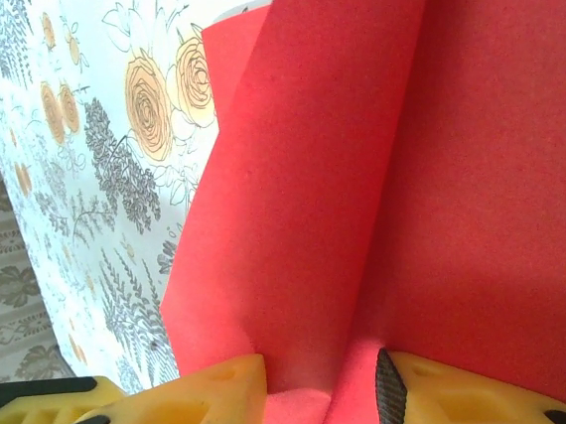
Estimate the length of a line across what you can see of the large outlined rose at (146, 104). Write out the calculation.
Real span ≈ 3.8 cm
Opposite edges: (141, 57), (154, 160)
Span in the image = √((154 − 141)² + (160 − 57)²) = 104 px
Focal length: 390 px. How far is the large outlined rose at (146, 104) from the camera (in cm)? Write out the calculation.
Depth = focal length × real span / span in the image = 390 × 3.8 / 104 = 14.2 cm
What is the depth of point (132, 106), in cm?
15.7
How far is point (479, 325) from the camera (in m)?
0.07
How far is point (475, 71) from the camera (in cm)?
6.1
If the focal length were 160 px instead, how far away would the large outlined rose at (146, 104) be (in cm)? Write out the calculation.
Depth = focal length × real span / span in the image = 160 × 3.8 / 104 = 5.8 cm
